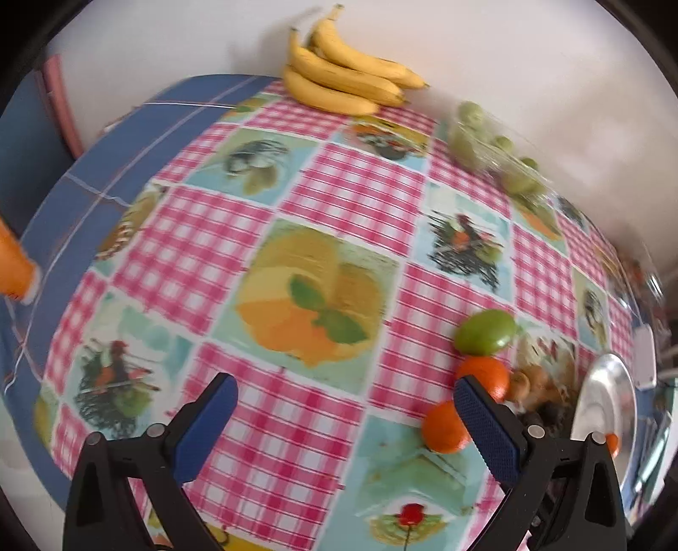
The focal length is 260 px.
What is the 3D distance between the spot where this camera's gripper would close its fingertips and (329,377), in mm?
47

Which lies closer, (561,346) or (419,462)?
(419,462)

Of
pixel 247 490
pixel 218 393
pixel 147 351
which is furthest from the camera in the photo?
pixel 147 351

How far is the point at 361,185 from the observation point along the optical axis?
0.815ft

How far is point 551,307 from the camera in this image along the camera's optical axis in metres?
0.232

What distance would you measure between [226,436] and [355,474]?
0.090 metres

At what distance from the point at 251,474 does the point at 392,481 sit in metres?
0.097

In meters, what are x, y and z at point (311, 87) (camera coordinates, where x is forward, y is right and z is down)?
(0.285, -0.047, -0.306)

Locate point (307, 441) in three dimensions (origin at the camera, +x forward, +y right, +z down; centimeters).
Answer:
(15.2, -2.4, 9.5)

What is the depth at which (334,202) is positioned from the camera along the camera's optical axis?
0.767 ft

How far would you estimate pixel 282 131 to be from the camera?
0.888ft

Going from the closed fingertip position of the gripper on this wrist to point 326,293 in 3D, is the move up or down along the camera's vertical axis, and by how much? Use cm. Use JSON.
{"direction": "up", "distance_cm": 3.8}

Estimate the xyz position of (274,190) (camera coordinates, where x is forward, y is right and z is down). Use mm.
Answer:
(230, -67, -104)

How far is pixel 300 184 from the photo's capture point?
0.237 m

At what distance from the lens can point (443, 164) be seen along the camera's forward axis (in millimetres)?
292

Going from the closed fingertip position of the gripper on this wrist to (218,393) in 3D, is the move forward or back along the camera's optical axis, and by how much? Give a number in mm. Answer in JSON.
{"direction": "back", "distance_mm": 44}

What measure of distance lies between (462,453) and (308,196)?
0.260 meters

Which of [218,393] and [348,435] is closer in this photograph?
[218,393]

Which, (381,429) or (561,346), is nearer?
(381,429)

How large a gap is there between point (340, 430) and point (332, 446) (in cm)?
1.3

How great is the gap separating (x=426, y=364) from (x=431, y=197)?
179 millimetres

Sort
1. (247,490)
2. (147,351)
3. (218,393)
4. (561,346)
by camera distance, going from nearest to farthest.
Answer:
1. (218,393)
2. (247,490)
3. (147,351)
4. (561,346)

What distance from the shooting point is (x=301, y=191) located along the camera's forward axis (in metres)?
0.234

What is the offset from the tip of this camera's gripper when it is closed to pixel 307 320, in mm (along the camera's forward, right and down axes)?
(56, -26, -19)

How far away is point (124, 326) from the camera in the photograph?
6.18 inches

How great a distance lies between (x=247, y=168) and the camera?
238 millimetres

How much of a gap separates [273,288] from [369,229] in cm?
10.0
